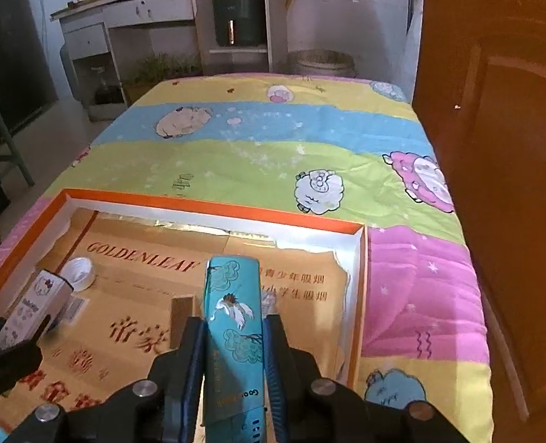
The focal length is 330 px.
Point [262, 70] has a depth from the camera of 4.7 ft.
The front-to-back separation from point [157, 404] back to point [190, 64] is 4.8 ft.
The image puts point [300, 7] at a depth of 4.9 ft.
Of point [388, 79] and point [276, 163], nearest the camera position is point [276, 163].
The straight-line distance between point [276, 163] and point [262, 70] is 4.1 ft.
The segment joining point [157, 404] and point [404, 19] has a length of 6.4 ft.
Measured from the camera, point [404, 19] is 4.7 ft away.
